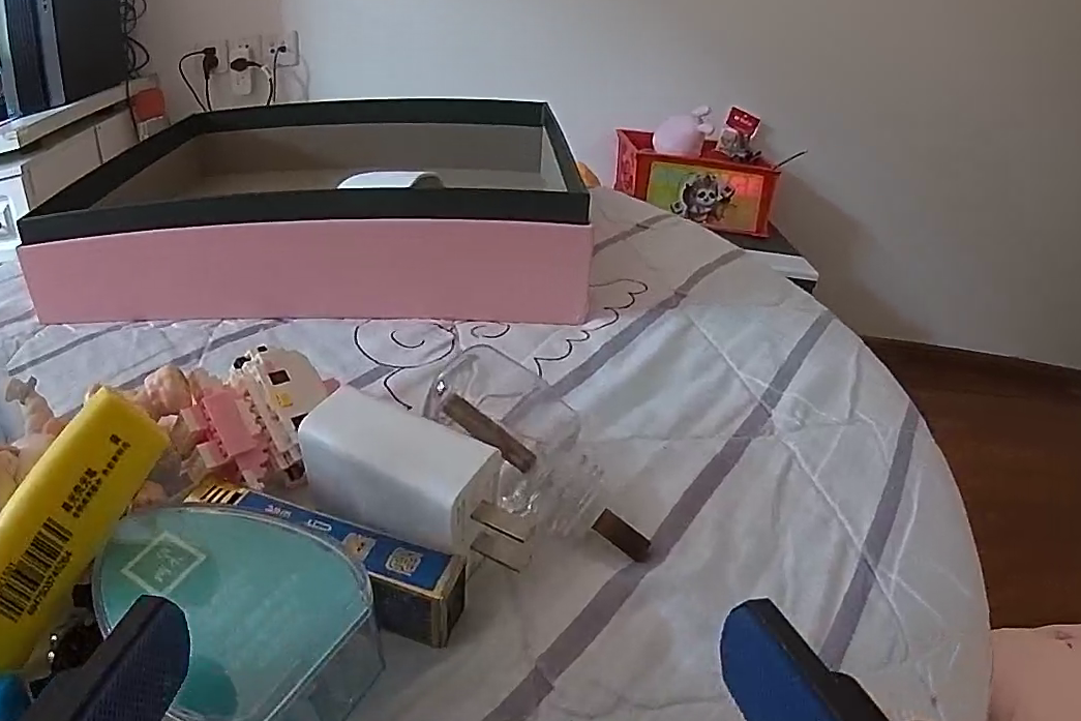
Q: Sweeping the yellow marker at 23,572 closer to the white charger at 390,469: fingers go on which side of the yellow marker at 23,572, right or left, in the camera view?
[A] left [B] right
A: [A] left
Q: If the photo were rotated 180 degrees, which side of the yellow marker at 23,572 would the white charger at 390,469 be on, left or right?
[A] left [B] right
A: [A] left
